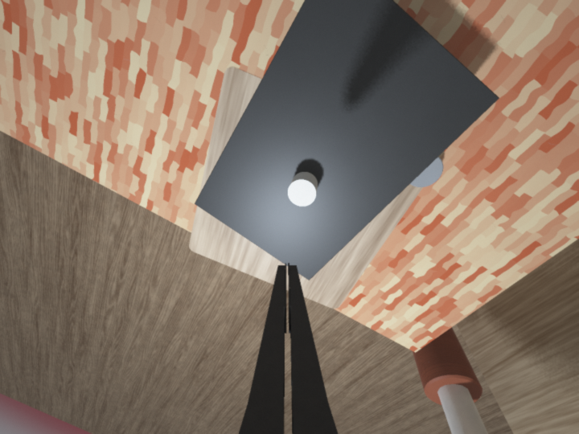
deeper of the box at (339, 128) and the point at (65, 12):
the point at (65, 12)
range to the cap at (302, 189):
21.9 cm
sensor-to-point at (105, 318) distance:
188.7 cm
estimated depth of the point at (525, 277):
50.8 cm
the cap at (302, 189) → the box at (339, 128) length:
6.2 cm
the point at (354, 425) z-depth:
198.7 cm
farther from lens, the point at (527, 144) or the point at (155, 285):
the point at (155, 285)
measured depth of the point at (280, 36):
25.4 cm
